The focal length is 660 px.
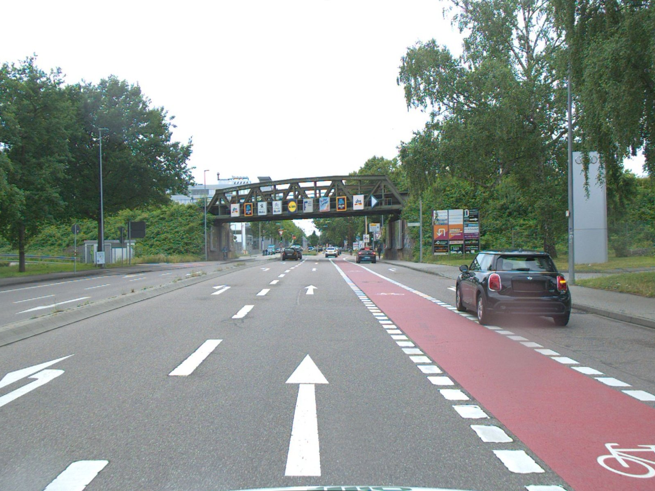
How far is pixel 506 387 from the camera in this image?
7209mm

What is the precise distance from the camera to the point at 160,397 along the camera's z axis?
672cm

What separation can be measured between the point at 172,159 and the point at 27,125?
11503mm

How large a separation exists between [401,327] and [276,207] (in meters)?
64.5

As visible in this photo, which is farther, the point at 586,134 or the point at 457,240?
the point at 457,240

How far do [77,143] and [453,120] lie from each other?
100 ft

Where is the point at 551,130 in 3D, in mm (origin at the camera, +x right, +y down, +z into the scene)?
(12476, -6079, 36794)

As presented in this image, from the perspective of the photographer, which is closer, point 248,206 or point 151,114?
point 151,114

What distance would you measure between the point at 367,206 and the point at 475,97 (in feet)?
114

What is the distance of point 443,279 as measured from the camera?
30286 mm

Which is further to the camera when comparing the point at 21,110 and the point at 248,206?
the point at 248,206

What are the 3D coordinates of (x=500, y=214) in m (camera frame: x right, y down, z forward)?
(14.88, -2.58, 57.03)

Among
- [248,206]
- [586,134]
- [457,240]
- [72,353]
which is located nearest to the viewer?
[72,353]

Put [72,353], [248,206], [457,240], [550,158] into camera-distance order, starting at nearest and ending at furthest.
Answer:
[72,353]
[550,158]
[457,240]
[248,206]

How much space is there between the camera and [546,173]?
3878 cm

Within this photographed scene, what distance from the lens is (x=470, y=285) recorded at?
14.1 metres

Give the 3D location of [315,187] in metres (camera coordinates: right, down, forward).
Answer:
(-1.32, -6.21, 73.88)

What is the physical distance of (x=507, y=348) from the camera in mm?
9996

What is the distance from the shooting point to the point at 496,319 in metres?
12.1

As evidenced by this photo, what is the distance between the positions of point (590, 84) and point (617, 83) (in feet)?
3.01

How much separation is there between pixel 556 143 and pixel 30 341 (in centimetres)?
3142

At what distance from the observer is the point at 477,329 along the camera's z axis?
40.3 feet

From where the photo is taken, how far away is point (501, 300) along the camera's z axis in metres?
12.0
